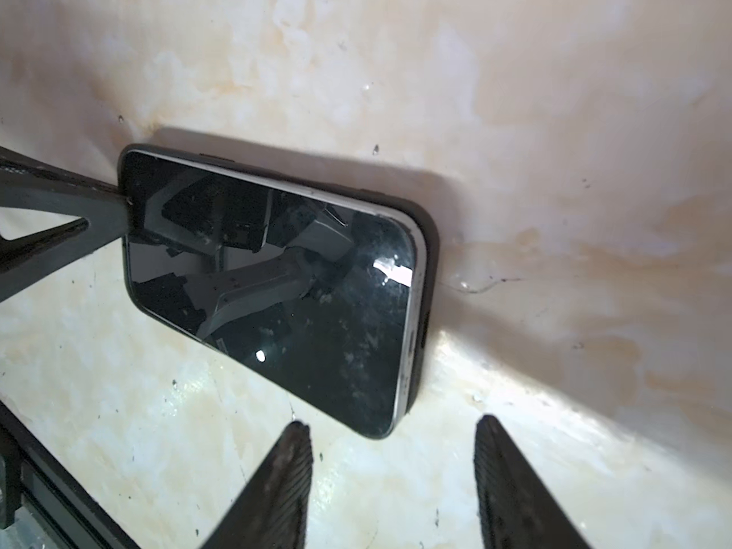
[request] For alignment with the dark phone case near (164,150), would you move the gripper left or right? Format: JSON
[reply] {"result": "left"}
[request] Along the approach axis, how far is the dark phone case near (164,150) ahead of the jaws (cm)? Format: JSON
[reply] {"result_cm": 9.2}
